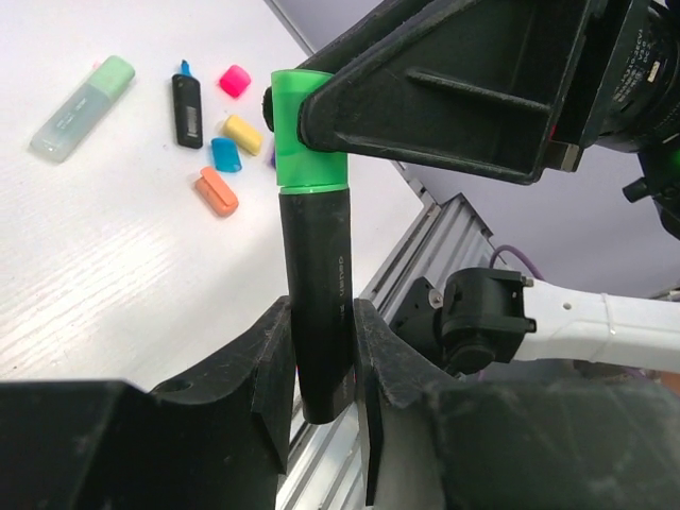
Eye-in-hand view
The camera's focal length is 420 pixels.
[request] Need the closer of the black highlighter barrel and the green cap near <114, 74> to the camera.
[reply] The black highlighter barrel.
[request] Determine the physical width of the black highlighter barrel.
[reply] 0.7 inches.
